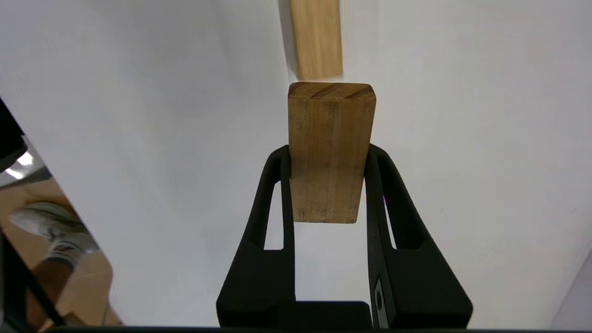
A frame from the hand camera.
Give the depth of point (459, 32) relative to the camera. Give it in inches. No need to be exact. 10 inches
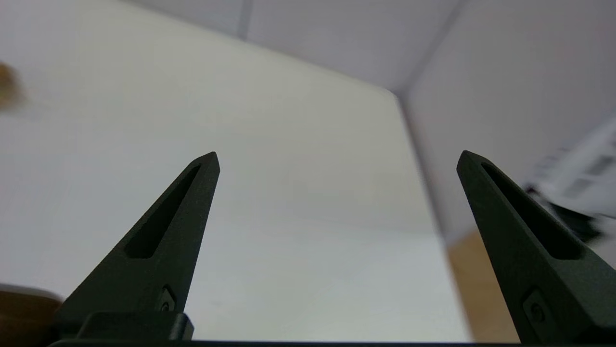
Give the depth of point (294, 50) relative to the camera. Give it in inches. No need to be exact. 25 inches
